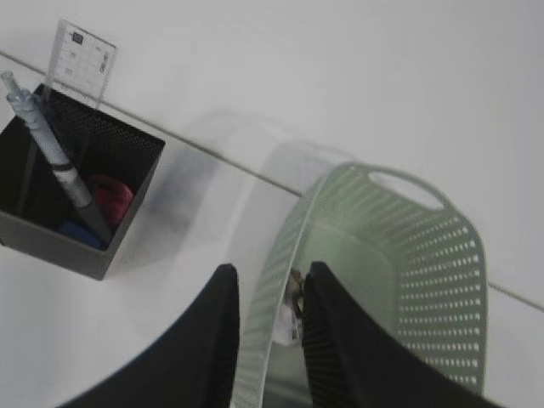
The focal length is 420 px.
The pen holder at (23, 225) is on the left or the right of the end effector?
left
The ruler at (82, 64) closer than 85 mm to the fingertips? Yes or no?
No
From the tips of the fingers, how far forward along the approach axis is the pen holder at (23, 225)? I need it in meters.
0.084
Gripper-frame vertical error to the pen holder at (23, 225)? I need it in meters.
down: 0.030
